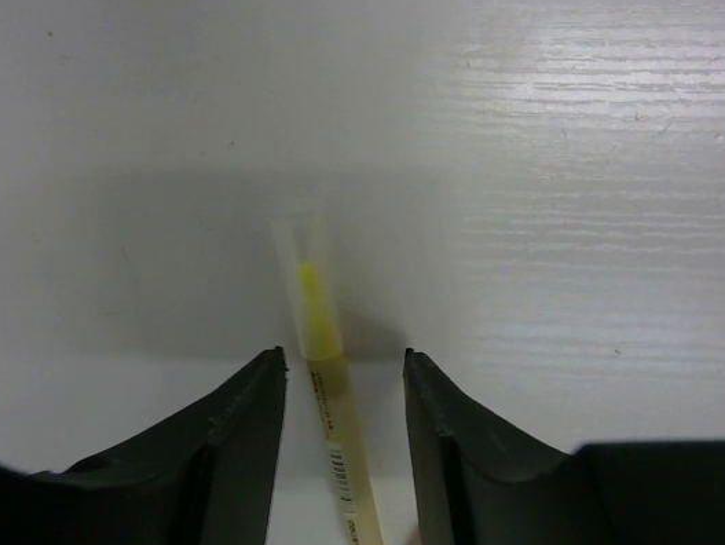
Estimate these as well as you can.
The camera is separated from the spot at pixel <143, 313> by 156 mm.
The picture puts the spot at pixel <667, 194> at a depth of 137 mm.
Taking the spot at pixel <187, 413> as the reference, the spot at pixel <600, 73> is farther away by 32 mm.
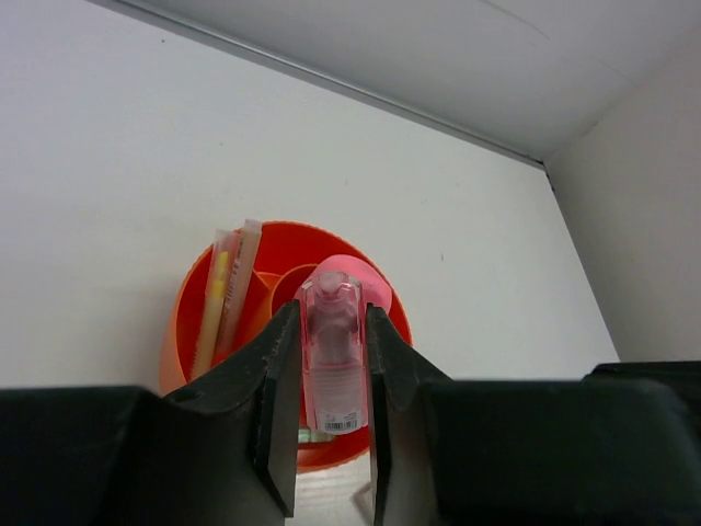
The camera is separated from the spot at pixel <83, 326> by 280 mm.
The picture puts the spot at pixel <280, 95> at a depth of 485 mm.
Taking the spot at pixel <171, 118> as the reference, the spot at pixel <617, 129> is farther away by 290 mm.
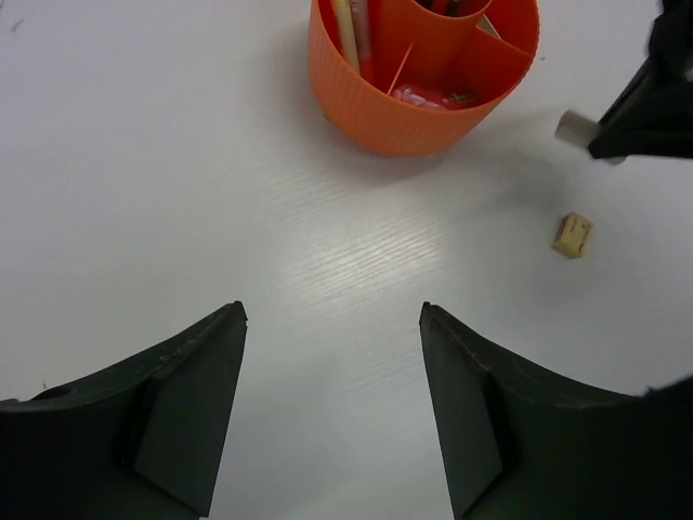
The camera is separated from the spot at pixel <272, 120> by 332 mm.
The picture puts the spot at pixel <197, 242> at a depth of 307 mm.
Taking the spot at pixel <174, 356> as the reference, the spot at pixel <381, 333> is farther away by 222 mm.
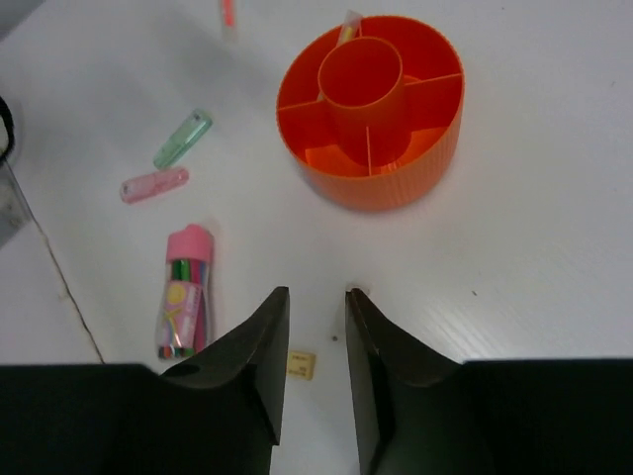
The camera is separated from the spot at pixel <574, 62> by 362 mm.
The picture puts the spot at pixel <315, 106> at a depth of 316 mm.
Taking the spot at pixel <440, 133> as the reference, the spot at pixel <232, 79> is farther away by 136 mm.
